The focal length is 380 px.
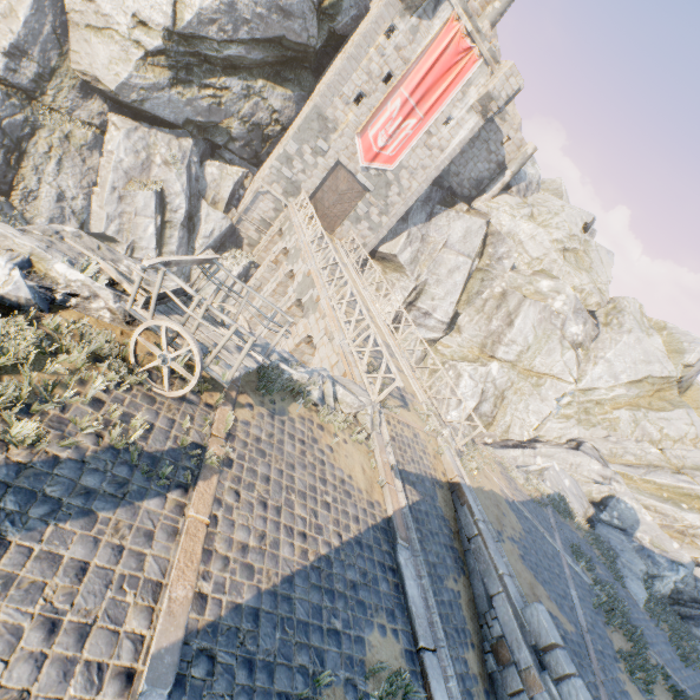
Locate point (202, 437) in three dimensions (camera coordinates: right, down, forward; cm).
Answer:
(-230, 136, 591)

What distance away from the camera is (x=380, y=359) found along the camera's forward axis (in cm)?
1445

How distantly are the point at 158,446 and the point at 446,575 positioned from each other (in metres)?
7.39

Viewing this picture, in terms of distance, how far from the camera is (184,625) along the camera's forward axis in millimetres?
3922

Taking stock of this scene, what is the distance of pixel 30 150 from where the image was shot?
17.6 metres

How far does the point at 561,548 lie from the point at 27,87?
2955 cm

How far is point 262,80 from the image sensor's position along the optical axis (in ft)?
69.4

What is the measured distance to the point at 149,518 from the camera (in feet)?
14.7

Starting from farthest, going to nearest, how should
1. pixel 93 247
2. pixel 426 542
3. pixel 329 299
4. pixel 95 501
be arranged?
pixel 329 299 → pixel 426 542 → pixel 93 247 → pixel 95 501

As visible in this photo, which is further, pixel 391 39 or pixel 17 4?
pixel 391 39

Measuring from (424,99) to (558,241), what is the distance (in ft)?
51.2

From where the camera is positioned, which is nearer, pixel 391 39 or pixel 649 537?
pixel 649 537

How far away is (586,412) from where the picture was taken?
26.1 metres

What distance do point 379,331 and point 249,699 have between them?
46.8ft

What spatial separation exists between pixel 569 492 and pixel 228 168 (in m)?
26.5

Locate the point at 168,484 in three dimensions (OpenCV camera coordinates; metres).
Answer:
(-2.38, 1.76, 4.96)

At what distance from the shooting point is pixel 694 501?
2105 cm

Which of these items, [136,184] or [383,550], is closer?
[383,550]

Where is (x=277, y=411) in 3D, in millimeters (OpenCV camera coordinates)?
(-1474, 1254, 7747)

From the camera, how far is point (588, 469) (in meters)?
22.2

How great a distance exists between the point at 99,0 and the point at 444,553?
26417 mm

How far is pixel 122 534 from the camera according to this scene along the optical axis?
4169 mm

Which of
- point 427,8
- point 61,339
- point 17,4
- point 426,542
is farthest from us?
point 427,8
